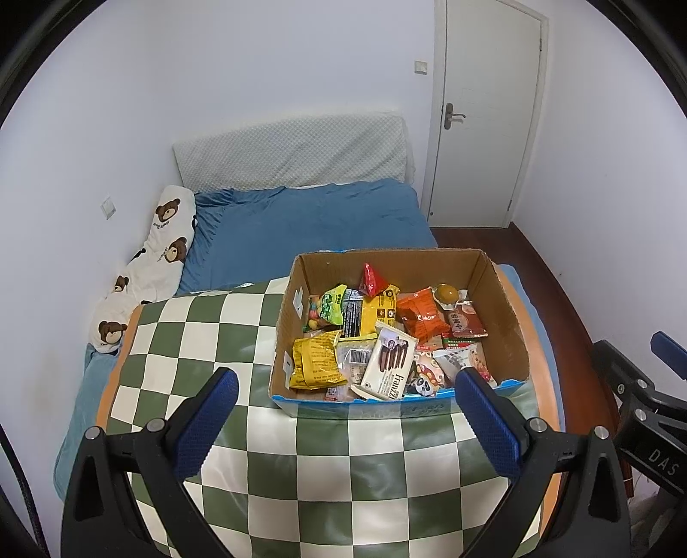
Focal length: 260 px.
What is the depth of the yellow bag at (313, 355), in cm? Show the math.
True size ≈ 7.5 cm
Opposite edges: (311, 336), (318, 389)
Apparent size = sqrt((318 - 311)^2 + (389 - 336)^2) = 53 px
Distance = focal length * true size / apparent size = 260 * 7.5 / 53 = 36.8 cm
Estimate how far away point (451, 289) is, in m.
0.466
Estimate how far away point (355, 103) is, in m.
1.313
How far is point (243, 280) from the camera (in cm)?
106.6
